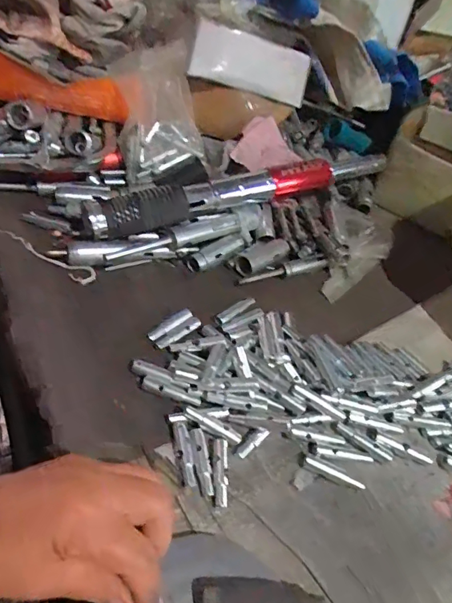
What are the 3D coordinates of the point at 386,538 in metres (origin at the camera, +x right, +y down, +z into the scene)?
(0.124, 0.184, 0.355)

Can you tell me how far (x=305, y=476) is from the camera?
1.217 feet

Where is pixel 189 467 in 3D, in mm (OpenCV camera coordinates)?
(-28, 126, 346)

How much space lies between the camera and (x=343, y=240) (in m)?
0.555

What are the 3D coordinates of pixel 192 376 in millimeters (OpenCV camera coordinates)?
(-29, 64, 391)

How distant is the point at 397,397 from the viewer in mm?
428

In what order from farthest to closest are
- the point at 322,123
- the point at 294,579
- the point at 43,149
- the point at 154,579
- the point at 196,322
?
the point at 322,123 → the point at 43,149 → the point at 196,322 → the point at 294,579 → the point at 154,579

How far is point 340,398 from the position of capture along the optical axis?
40.9 cm

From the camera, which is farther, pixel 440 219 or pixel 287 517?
pixel 440 219

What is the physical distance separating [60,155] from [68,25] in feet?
0.415

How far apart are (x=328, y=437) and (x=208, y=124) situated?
41.1cm

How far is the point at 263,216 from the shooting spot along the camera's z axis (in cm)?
55.0

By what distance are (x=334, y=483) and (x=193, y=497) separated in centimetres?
11.8

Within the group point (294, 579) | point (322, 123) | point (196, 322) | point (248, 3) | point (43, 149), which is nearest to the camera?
point (294, 579)

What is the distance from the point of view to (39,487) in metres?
0.273

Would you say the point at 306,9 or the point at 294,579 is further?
the point at 306,9

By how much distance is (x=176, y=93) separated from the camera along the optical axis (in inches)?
21.06

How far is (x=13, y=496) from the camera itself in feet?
0.879

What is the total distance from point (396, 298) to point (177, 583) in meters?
0.380

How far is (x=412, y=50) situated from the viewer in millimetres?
905

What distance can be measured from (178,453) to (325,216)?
359 millimetres

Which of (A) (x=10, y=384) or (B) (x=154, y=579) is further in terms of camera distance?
(A) (x=10, y=384)

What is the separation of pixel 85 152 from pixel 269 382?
0.968 feet
